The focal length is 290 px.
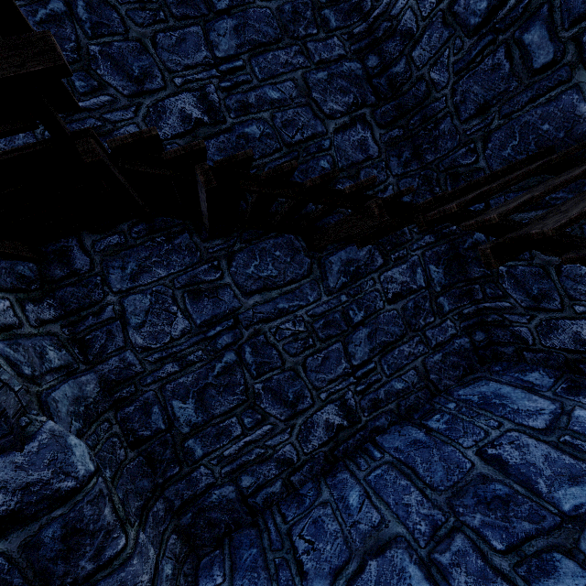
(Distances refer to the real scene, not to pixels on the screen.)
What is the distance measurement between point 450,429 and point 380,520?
1.70m

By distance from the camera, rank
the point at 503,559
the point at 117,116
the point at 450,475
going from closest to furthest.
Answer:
1. the point at 503,559
2. the point at 450,475
3. the point at 117,116

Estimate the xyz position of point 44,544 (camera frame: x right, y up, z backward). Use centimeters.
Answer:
(-197, -200, -233)

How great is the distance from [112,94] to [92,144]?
2.55 metres

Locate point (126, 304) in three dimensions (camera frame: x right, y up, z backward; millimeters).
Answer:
(-2233, -154, -3938)

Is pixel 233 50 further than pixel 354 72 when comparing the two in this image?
No

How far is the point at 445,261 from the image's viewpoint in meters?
5.21

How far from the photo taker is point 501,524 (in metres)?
2.94

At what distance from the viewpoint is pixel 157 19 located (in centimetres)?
405

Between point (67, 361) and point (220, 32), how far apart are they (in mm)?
4927

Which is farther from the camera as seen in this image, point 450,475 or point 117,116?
point 117,116

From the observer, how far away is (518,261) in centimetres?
435

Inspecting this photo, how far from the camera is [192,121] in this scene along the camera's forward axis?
4160mm

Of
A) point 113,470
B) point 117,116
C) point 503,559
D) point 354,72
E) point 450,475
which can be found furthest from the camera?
point 354,72

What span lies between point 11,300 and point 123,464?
2.24m

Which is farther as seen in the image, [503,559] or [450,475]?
[450,475]

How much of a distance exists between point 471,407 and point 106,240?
5.87 meters

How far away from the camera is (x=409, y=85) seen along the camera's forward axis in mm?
4664

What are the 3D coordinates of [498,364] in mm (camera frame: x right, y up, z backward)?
(3716, -1299, -5297)

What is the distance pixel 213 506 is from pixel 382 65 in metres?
7.32

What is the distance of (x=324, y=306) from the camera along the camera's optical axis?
4.66 meters

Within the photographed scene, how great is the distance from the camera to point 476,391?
4.89 m

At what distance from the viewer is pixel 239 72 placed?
4328 millimetres
